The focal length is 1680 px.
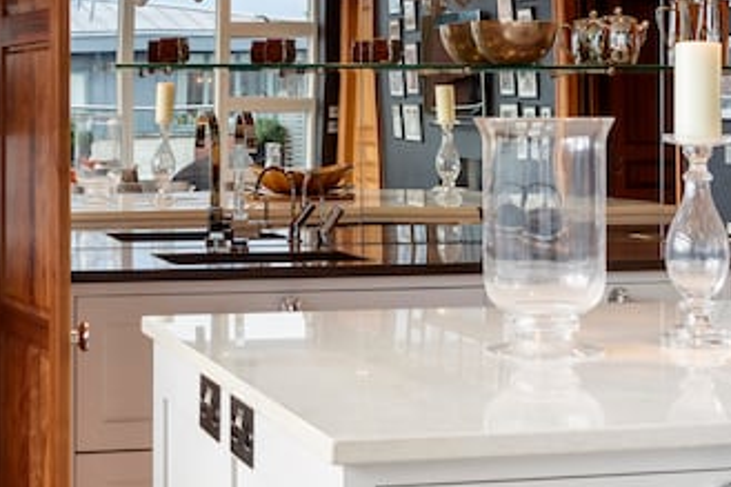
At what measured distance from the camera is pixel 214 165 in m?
4.49

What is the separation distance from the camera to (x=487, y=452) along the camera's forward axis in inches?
75.9

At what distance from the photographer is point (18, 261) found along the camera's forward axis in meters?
3.77

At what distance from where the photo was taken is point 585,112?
4944 mm

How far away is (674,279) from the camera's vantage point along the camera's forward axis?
262 cm

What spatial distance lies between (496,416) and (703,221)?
65cm

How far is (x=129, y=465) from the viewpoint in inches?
149

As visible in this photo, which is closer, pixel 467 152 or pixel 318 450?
pixel 318 450

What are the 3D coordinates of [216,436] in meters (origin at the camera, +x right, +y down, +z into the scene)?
(-0.22, 0.28, 2.47)

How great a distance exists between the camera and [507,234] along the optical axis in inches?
94.2

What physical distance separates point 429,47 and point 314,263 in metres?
0.87

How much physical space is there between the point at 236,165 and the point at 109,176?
1.14ft

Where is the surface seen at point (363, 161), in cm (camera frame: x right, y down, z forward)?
(-1, -23, 465)

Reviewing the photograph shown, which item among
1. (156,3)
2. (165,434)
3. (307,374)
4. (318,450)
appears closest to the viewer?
(318,450)

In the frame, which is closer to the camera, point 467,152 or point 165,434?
point 165,434

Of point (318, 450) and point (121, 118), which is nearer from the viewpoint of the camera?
point (318, 450)

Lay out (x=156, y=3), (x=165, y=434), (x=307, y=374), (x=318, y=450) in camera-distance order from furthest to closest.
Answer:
1. (x=156, y=3)
2. (x=165, y=434)
3. (x=307, y=374)
4. (x=318, y=450)

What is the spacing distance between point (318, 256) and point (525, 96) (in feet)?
2.97

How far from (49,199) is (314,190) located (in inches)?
47.5

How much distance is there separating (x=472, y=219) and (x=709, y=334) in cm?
222

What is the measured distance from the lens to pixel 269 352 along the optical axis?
2.50 meters

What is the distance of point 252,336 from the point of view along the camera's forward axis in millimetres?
2662

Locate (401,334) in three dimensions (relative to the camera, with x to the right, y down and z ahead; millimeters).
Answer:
(56, 145, 2710)
